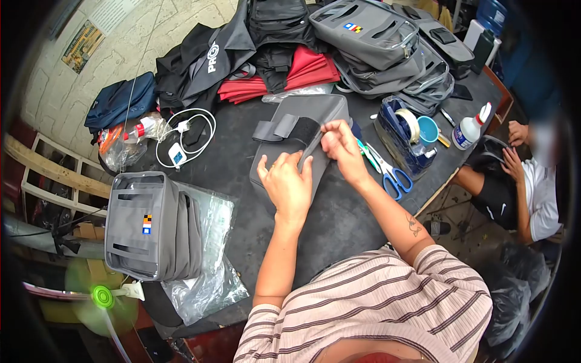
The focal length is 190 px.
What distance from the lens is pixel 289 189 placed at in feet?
0.939

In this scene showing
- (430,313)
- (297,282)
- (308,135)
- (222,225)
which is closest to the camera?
(430,313)

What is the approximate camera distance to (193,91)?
548 millimetres

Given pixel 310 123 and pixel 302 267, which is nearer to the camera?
pixel 310 123

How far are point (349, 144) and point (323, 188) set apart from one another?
0.696 ft

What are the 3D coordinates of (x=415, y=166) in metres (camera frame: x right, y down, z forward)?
(0.317, -0.036, 0.380)

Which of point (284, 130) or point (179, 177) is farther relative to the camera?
point (179, 177)

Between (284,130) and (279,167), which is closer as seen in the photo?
(279,167)

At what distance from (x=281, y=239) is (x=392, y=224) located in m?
0.210

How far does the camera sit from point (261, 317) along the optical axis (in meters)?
0.249

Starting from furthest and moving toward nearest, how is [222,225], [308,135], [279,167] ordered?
1. [222,225]
2. [308,135]
3. [279,167]

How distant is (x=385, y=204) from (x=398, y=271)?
0.131m

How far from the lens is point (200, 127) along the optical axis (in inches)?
25.58

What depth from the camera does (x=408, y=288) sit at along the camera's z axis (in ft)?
0.572

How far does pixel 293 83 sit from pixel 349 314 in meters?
0.602

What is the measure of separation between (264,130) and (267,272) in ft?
1.034

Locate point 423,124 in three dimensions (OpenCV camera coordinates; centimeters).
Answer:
(40.3, -16.4, 42.0)

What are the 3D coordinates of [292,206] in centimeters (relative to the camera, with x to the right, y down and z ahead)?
(0.8, 4.1, 29.0)

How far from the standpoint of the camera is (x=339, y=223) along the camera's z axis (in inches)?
17.77

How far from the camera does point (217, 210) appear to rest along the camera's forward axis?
20.72 inches

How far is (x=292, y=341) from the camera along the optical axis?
17.3 cm

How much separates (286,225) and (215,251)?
31.4 cm

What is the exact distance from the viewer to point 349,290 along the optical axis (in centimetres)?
22.9
